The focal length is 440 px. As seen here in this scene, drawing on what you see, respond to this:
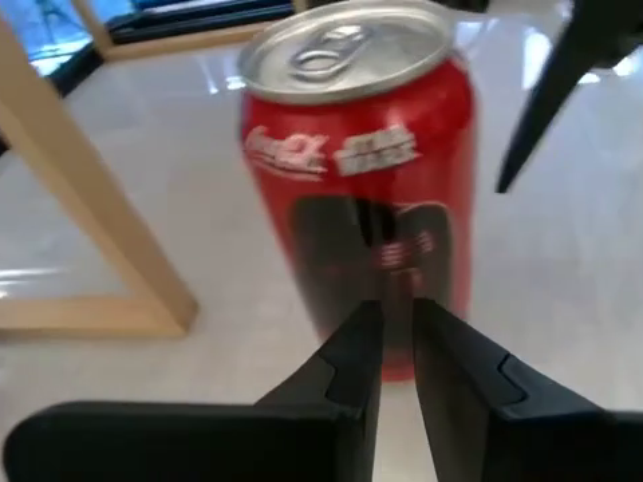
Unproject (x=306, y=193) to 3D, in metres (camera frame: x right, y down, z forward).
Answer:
(-0.003, -0.011, 0.100)

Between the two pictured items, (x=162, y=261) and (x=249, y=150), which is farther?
(x=162, y=261)

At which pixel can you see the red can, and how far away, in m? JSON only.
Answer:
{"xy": [366, 268], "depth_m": 0.112}

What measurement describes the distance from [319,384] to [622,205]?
21.4 centimetres

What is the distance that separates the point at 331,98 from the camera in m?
0.091

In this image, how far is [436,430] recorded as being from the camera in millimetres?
80

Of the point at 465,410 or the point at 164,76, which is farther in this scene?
the point at 164,76

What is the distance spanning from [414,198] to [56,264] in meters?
0.251

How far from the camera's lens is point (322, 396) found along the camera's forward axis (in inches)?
2.38

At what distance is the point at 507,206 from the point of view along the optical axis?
0.226 m

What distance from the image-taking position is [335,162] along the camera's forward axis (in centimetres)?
9.3

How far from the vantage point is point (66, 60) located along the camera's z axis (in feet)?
1.629

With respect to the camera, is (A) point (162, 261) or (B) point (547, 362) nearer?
(B) point (547, 362)

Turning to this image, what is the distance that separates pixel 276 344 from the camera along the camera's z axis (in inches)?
7.71

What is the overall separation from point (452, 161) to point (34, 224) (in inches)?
12.20

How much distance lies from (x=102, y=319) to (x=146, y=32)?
431 millimetres

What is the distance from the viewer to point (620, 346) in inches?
6.33

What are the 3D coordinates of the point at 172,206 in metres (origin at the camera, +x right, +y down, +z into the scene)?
(-0.097, -0.022, 0.289)
